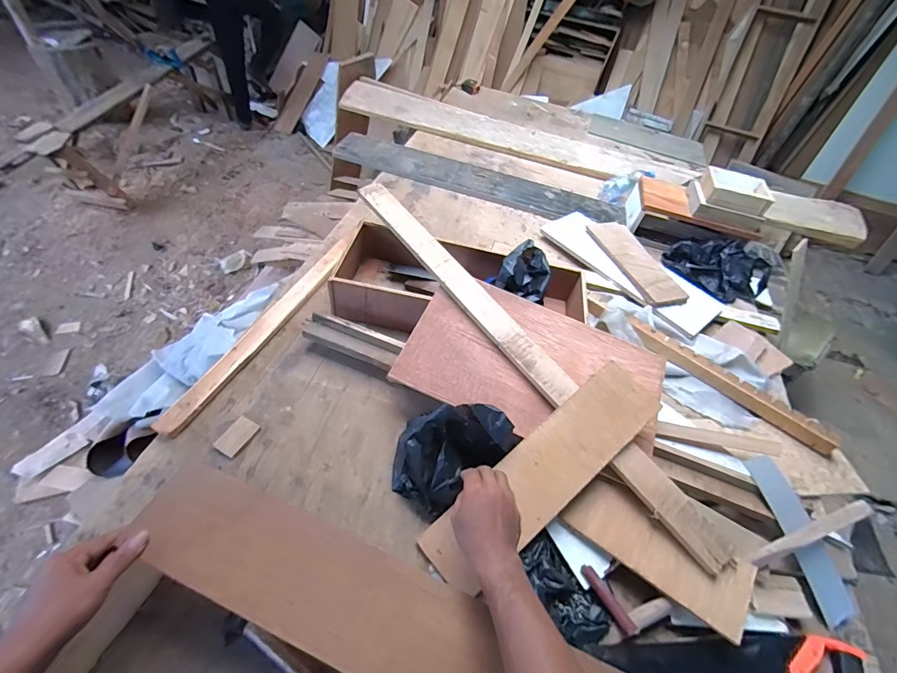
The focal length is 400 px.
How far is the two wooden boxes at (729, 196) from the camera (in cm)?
120.5
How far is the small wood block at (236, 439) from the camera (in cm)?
70.4
